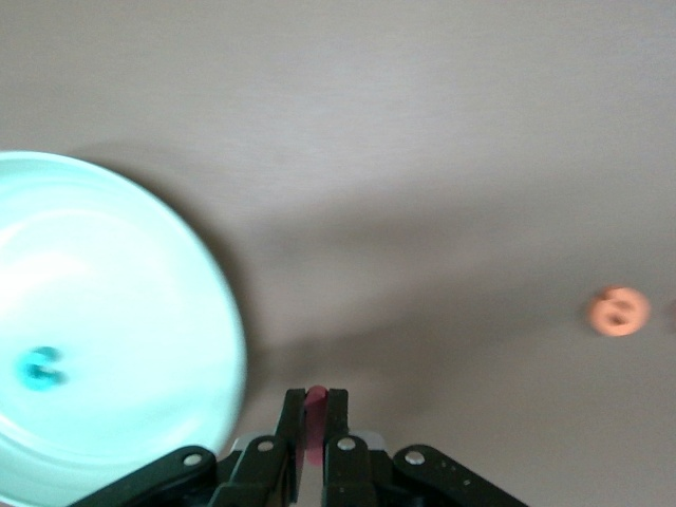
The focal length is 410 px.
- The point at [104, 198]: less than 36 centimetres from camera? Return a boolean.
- True
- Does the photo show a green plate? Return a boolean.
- True
